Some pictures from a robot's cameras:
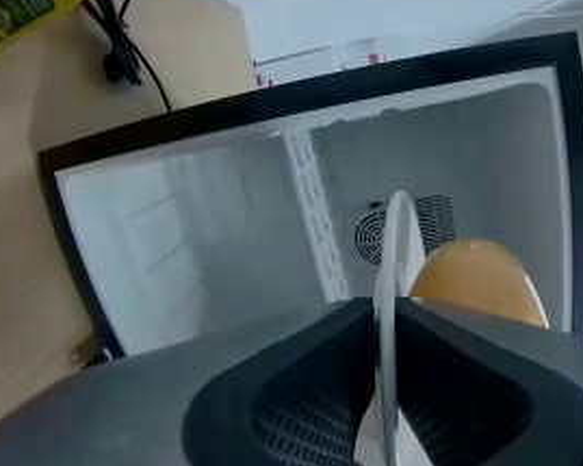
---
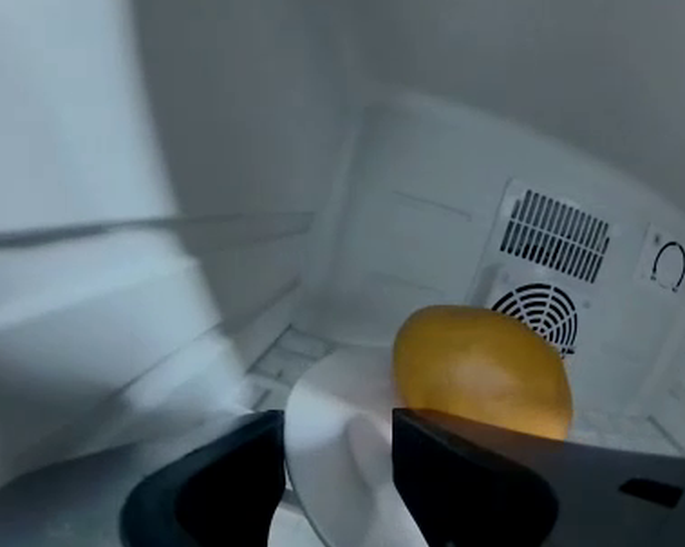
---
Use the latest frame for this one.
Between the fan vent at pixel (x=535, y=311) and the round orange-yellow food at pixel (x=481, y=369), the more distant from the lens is the fan vent.
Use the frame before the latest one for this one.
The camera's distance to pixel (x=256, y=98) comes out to 207 mm.
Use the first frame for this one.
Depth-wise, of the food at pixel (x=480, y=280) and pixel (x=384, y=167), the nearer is the food at pixel (x=480, y=280).
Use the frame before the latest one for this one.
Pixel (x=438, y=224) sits 405 mm from the camera.
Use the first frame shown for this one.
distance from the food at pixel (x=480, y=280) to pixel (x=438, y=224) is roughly 318 mm
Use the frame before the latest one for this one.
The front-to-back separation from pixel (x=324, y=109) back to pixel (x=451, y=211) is 194 mm.
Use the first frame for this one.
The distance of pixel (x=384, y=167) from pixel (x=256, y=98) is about 232 mm.
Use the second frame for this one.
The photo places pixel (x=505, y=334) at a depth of 100 mm.
